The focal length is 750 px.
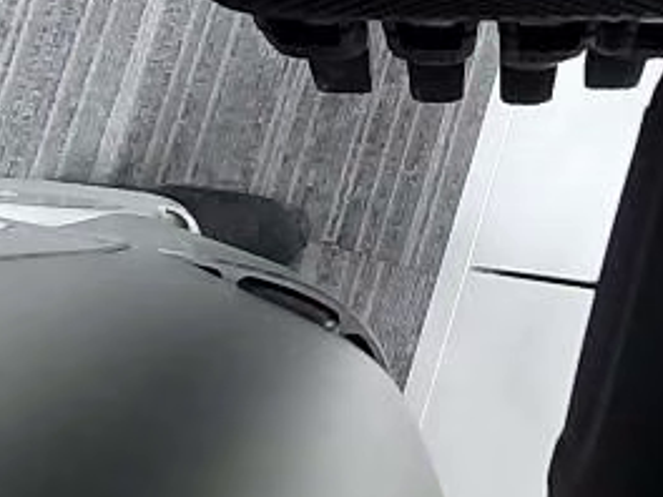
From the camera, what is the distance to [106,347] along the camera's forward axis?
0.424ft

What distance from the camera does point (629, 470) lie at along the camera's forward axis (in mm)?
58

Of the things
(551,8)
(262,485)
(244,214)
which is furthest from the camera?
(244,214)

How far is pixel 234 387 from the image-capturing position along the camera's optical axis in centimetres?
12.6

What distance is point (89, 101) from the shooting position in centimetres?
62.9

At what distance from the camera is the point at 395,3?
2.84 inches

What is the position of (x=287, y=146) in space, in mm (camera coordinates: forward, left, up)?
(637, 35, 85)

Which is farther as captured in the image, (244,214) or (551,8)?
(244,214)

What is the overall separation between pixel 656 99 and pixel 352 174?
0.59 metres

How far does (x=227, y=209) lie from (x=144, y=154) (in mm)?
80

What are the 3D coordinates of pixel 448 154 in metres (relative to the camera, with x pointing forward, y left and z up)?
(0.643, -0.101, 0.082)

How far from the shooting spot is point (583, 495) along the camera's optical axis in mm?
63

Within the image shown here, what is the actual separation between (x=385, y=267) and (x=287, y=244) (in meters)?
0.08

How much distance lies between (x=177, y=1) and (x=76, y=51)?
86 millimetres

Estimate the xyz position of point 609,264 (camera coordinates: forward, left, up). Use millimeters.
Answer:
(64, -25, -2)

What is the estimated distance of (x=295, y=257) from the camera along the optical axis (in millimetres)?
644

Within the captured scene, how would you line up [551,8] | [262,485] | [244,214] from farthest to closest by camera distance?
[244,214]
[262,485]
[551,8]

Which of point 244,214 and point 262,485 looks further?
point 244,214

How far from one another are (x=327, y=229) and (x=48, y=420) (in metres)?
0.54

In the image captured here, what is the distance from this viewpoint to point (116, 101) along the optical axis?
62.9cm

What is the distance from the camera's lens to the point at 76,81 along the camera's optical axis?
0.63 m
